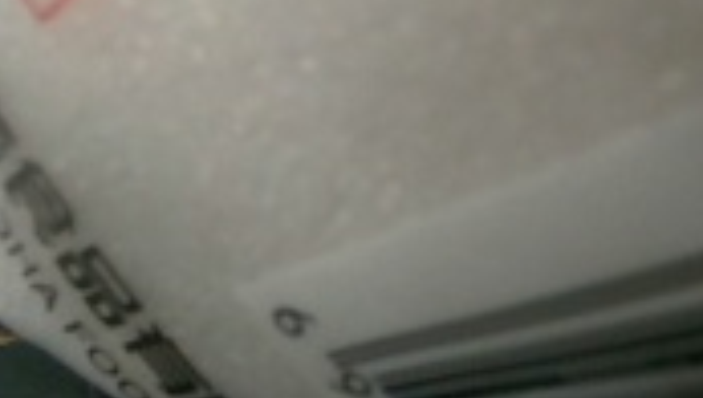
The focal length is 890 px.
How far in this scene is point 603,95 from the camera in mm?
37

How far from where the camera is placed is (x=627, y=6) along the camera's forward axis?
1.39 inches

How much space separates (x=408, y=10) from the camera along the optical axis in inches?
1.53

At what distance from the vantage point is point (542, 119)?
0.04 metres

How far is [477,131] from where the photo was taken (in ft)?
0.13

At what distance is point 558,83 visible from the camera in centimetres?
3.8

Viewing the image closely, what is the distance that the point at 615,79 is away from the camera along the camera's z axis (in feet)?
0.12

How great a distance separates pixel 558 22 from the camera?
0.04 meters

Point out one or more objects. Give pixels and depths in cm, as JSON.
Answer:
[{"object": "pouch", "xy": [534, 10], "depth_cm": 3.7}]
